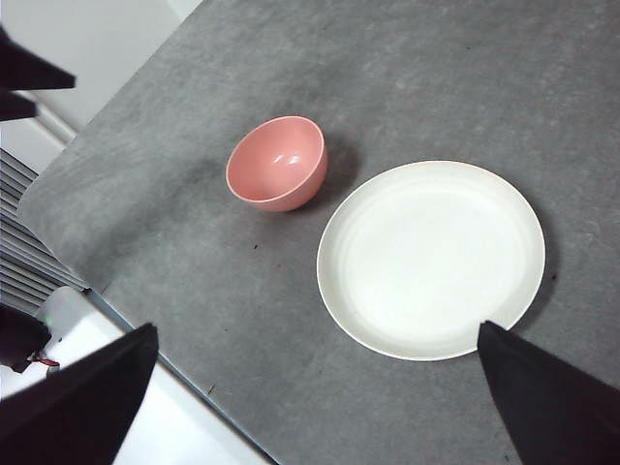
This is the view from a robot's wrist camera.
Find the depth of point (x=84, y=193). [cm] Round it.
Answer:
68
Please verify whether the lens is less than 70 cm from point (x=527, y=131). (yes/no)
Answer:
Yes
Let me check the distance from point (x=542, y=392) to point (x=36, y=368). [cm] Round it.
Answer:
61
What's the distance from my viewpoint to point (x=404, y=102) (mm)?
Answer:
531
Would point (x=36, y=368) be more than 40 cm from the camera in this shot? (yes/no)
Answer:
Yes
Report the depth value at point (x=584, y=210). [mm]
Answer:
387
